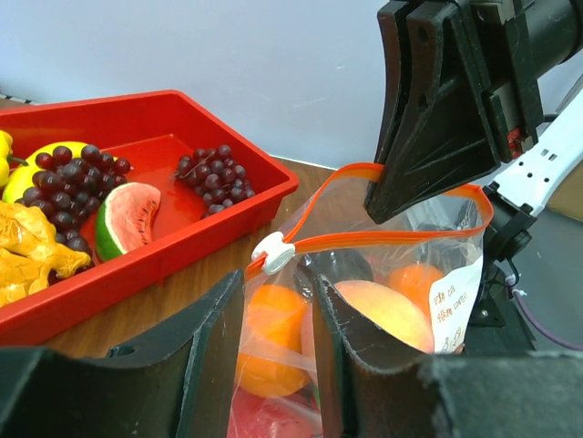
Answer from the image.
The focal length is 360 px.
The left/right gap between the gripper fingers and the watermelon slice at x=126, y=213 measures 19 cm left.
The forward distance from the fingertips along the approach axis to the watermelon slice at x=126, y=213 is 20 cm.
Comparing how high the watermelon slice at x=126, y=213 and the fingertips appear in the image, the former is higher.
